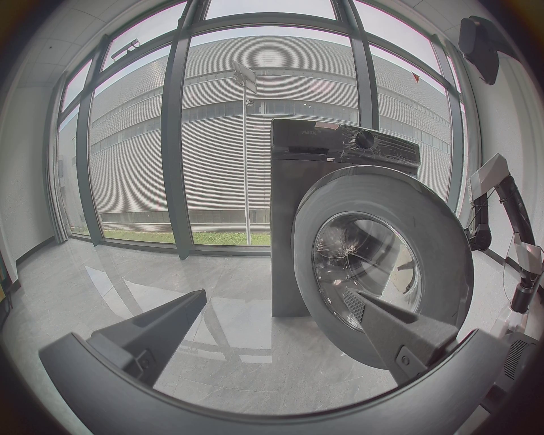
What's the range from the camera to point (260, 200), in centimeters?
Estimated at 111.3 centimeters.

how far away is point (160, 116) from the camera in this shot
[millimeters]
Around 884 millimeters.

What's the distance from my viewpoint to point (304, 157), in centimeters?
Its depth is about 40.3 centimeters.

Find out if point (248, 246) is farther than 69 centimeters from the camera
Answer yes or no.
yes

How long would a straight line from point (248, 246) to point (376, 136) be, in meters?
My estimate is 1.137 meters.

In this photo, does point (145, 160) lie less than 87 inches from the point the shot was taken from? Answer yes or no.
yes

